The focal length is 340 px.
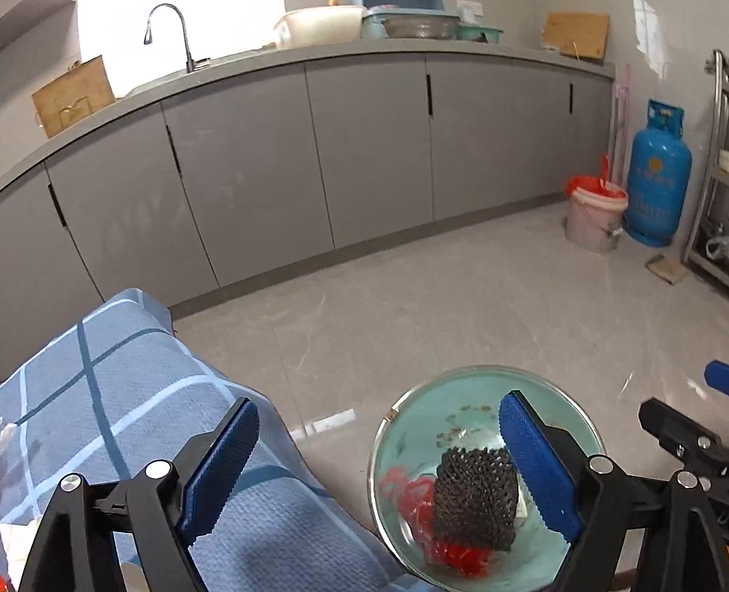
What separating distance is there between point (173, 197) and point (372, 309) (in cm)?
70.0

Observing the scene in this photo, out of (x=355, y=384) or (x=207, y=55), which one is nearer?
(x=355, y=384)

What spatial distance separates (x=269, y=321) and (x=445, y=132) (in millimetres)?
883

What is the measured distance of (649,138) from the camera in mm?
949

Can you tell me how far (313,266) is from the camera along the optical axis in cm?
121.0

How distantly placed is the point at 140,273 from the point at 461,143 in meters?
1.206

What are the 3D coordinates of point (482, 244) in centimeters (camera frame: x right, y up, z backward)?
(46.2, 20.5, -128.0)

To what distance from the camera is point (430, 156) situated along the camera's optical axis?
3.719 ft

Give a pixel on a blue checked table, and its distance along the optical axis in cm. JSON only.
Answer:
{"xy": [291, 570], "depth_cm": 11.9}

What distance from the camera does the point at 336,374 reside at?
0.863m

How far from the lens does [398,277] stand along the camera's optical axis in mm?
1161

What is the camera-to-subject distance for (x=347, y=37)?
2.740 ft

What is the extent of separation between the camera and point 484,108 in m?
1.091

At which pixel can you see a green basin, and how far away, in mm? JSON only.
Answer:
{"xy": [542, 555], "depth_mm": 222}

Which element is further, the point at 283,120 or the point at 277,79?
the point at 283,120

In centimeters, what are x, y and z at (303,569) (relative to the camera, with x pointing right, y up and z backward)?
(-3.0, -12.6, -12.0)

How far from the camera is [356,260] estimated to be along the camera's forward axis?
1.268 metres

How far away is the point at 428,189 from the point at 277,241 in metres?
0.569

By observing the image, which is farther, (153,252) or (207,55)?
(207,55)
